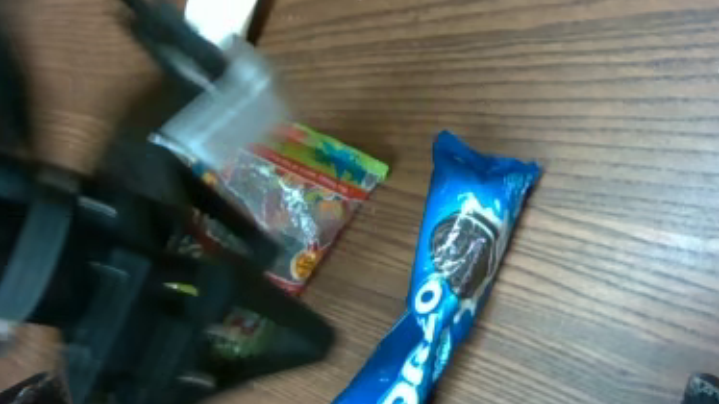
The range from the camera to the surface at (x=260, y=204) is 40.0 cm.
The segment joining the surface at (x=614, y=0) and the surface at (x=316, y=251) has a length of 22.7 cm.
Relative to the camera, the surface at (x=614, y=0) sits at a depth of 32.9 cm.
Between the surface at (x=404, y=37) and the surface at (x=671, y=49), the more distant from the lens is the surface at (x=404, y=37).
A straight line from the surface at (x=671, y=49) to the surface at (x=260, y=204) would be 25.2 cm long.
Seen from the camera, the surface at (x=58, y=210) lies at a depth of 20.5 cm.
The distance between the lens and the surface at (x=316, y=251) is 39.9 cm.
